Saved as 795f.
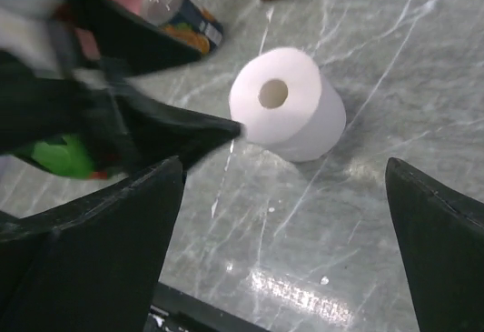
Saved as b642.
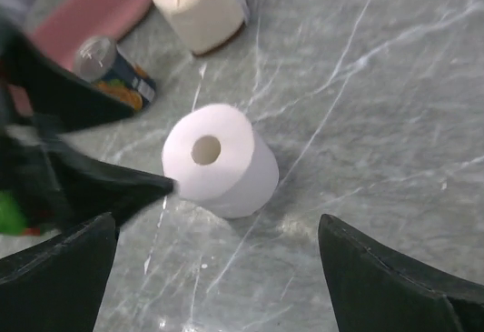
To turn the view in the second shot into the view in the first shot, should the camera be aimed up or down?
Down
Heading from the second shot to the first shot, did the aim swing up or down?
Down
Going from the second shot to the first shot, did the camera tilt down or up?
Down
